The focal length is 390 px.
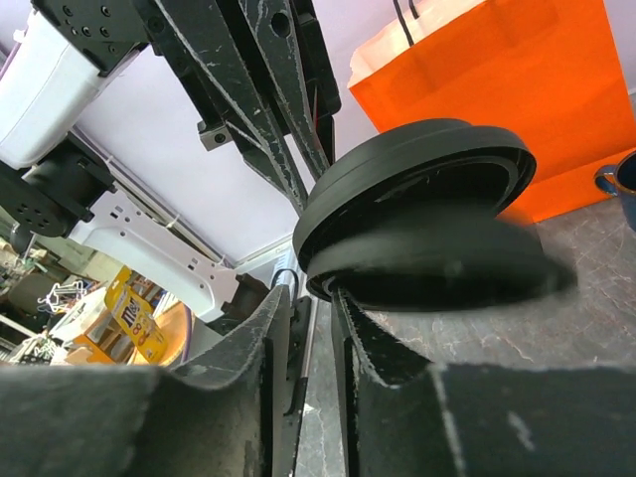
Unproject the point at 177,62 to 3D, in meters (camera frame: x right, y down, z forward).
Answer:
(-0.063, -0.080, 0.175)

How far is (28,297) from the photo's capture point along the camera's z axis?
3403 millimetres

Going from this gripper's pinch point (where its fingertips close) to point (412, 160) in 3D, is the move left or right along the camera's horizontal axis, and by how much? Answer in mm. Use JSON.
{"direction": "right", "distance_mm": 27}

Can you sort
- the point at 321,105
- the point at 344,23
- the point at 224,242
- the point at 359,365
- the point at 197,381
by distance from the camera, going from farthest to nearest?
the point at 224,242 → the point at 344,23 → the point at 321,105 → the point at 359,365 → the point at 197,381

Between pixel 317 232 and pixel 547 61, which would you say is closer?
pixel 317 232

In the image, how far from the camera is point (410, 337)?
47.4cm

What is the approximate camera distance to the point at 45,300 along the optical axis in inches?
127.27

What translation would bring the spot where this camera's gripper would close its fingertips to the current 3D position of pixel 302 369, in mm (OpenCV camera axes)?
(-18, 165, 407)

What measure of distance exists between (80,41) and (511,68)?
346 mm

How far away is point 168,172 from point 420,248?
0.761 m

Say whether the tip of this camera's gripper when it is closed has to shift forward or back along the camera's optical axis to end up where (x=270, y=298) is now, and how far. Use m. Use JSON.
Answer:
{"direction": "back", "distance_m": 0.022}

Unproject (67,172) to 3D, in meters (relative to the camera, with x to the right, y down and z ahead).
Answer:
(-0.267, -0.072, 0.412)

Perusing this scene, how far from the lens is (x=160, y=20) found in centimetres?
16.2

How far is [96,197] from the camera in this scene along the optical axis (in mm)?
432

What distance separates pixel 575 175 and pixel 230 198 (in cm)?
60.2

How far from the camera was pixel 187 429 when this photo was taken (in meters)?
0.048

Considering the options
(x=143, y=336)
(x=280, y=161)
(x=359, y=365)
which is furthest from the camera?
(x=143, y=336)

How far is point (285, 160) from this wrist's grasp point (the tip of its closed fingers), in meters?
0.053

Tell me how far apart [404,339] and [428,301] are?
347mm

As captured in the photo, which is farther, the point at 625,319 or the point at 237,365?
the point at 625,319

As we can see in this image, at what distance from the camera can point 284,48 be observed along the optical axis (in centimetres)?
15.2

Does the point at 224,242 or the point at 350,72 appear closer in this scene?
the point at 350,72

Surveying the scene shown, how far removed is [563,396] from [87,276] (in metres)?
4.865

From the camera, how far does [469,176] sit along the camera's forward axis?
137 mm

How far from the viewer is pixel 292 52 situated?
0.153m

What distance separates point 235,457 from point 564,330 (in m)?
0.397

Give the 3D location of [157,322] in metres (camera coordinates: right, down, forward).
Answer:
(-0.377, 0.198, 0.921)
